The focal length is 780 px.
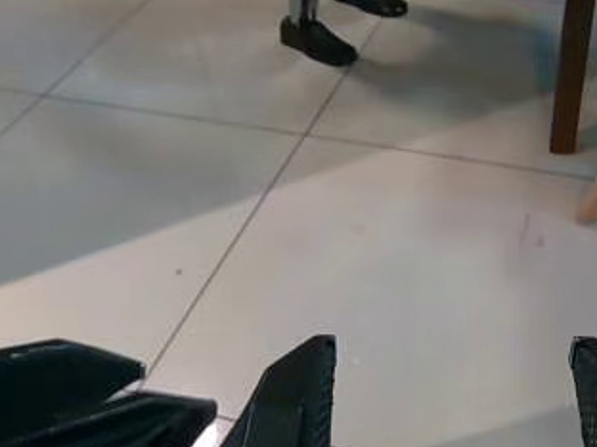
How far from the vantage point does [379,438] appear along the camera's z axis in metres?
0.86

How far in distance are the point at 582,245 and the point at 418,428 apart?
355mm

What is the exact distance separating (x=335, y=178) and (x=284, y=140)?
0.13 meters

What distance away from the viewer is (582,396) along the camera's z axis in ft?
0.35

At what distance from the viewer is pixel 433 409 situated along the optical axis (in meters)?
0.88

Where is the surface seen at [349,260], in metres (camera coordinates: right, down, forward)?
(0.069, 0.051, 1.051)

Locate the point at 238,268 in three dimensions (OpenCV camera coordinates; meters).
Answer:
(-0.080, 0.062, 1.069)

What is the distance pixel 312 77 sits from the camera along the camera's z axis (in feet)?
4.48

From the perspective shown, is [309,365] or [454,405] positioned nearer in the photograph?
[309,365]

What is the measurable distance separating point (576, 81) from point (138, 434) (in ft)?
3.31

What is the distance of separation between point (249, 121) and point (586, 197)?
1.809 feet

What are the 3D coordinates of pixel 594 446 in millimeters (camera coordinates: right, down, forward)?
(39, 30, 99)

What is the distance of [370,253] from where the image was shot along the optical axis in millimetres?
1057

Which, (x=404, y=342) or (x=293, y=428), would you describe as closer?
(x=293, y=428)

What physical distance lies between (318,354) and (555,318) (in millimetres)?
905

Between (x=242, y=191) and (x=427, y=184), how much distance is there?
0.903ft

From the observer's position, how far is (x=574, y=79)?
1.07 metres

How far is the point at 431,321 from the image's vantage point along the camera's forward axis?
961mm

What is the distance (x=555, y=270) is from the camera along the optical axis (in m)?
0.99

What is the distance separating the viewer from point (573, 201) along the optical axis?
42.32 inches
